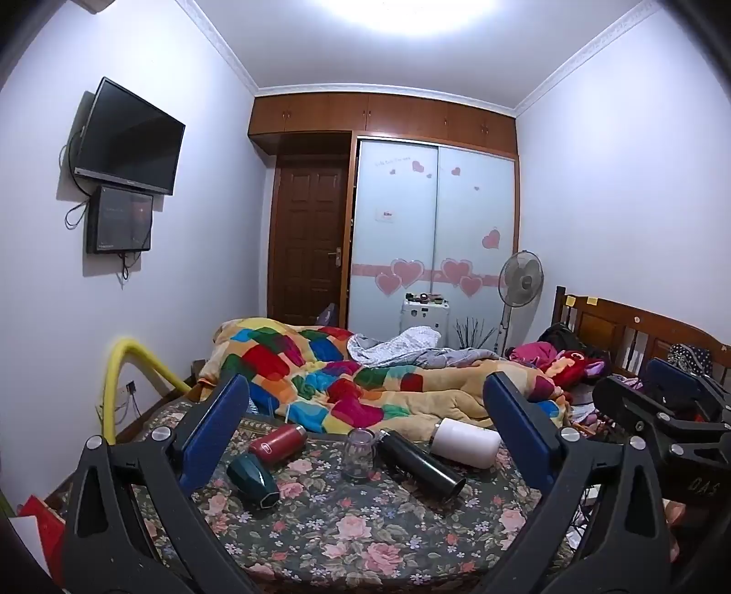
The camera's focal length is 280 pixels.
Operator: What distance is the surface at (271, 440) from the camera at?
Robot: approx. 0.47 metres
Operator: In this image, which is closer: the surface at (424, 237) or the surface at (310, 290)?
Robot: the surface at (424, 237)
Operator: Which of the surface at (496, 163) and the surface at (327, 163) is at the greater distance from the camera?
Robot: the surface at (327, 163)
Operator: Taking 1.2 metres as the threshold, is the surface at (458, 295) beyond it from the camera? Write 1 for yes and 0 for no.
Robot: 1
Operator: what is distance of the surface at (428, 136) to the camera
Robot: approx. 2.18 metres
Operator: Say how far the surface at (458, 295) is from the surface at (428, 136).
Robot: approx. 1.45 metres
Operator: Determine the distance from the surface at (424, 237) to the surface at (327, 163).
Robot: approx. 1.41 metres
